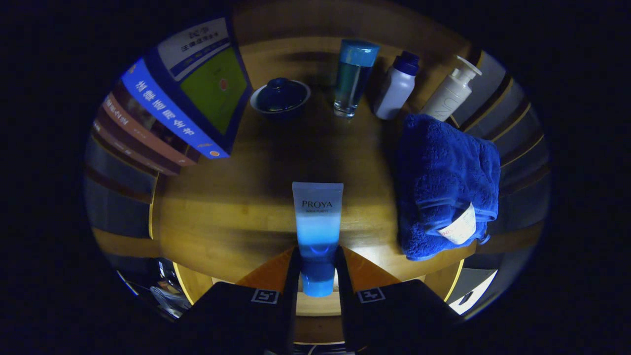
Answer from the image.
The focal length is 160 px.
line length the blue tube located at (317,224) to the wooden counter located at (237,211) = 11 cm.
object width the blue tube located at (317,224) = 3 cm.
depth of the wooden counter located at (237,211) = 17 cm.
